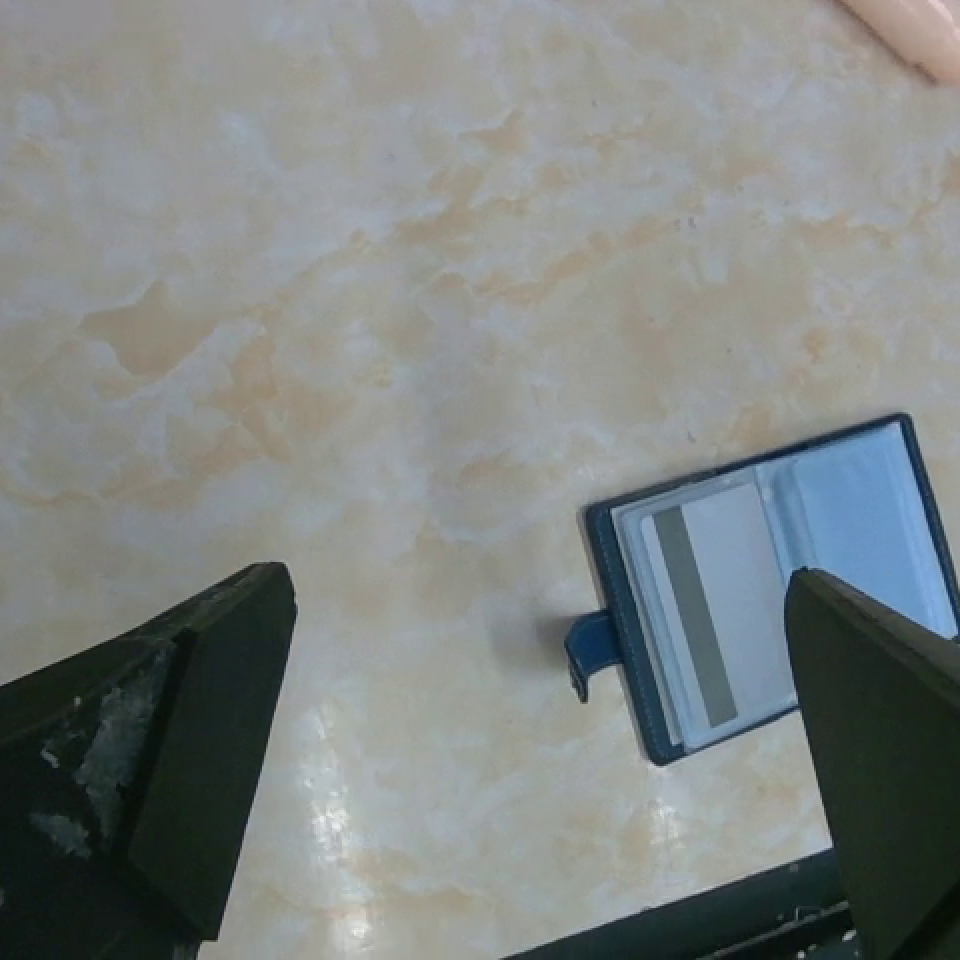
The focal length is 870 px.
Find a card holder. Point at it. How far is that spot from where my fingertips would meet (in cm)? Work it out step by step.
Where the fingertips would meet: pixel (532, 592), depth ≈ 14.9 cm
Card holder: pixel (703, 541), depth ≈ 33.5 cm
Ahead = object depth - fingertip depth = 33.5 - 14.9 = 18.6 cm
Right of the fingertips ≈ 6.6 cm
Down from the fingertips ≈ 0.4 cm
Straight-line distance = sqrt(ahead^2 + right^2 + down^2) = sqrt(18.6^2 + 6.6^2 + 0.4^2) = 19.7 cm
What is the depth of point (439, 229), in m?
0.32
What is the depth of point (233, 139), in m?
0.30
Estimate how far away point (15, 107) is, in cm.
28.4
